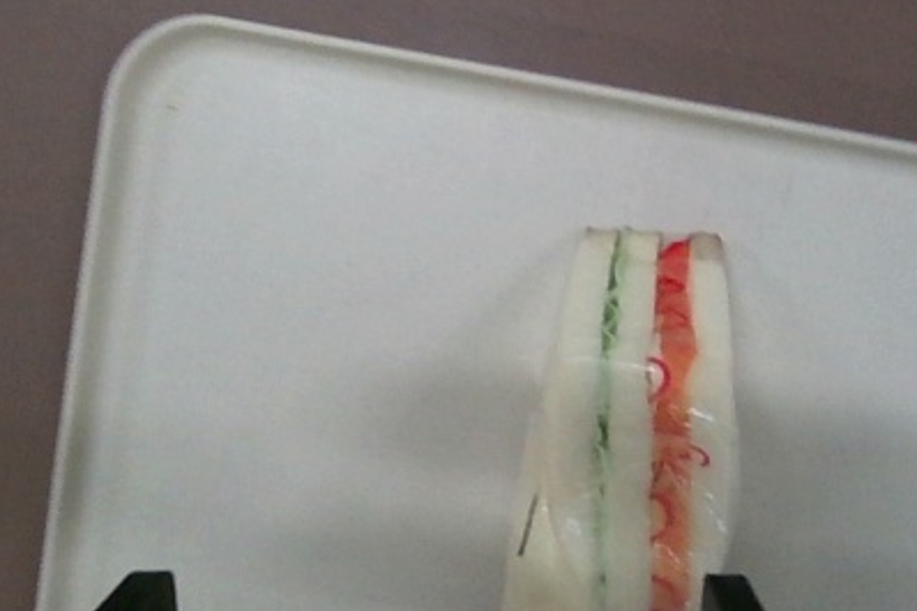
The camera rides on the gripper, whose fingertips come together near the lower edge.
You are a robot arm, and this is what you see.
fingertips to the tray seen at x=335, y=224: 18 cm
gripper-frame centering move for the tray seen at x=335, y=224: 5 cm left and 5 cm up
